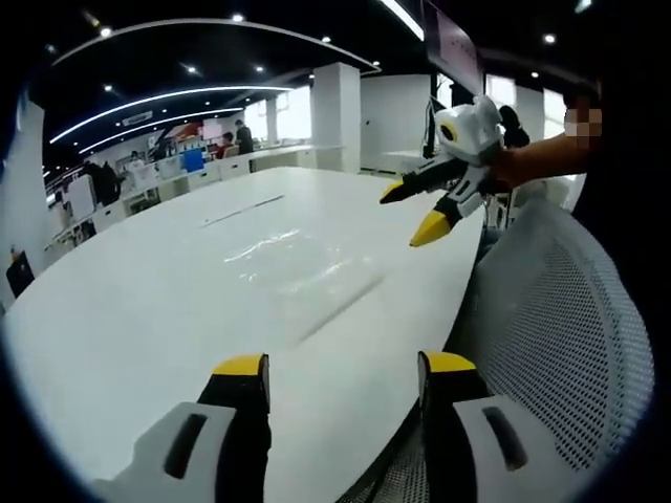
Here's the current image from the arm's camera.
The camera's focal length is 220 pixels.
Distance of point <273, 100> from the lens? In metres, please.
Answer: 4.731 m
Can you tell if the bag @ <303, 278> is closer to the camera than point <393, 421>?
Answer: no
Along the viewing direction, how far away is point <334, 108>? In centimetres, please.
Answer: 366.2 cm
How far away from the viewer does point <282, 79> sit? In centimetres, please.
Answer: 405.6 cm
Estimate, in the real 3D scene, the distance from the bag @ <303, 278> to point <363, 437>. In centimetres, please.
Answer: 23.6 cm
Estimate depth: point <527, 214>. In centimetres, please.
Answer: 23.2 cm
